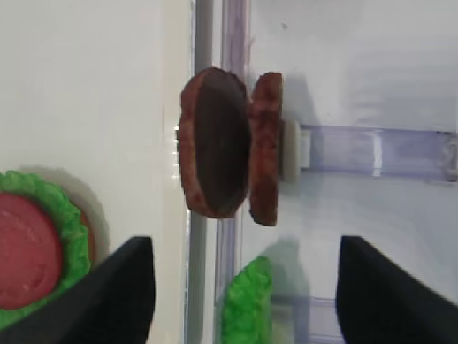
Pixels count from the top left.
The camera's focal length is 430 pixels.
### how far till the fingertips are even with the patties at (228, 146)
Close to 0.143 m.

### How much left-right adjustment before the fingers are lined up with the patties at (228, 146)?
0.010 m to the left, roughly.

